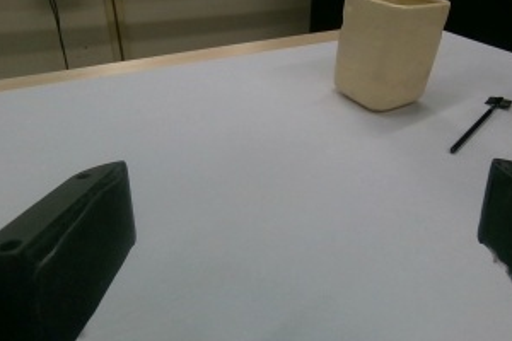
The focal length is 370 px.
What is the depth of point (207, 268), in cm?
21.5
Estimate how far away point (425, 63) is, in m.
0.381
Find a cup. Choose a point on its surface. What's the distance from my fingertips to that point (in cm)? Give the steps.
Where the fingertips would meet: pixel (301, 174), depth ≈ 11.4 cm
Cup: pixel (393, 17), depth ≈ 33.6 cm
Forward = object depth - fingertip depth = 33.6 - 11.4 = 22.2 cm
Right of the fingertips ≈ 10.3 cm
Down from the fingertips ≈ -12.8 cm
Distance = √(forward² + right² + down²) = √(22.2² + 10.3² + (-12.8)²) = 27.6 cm
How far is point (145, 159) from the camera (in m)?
0.300
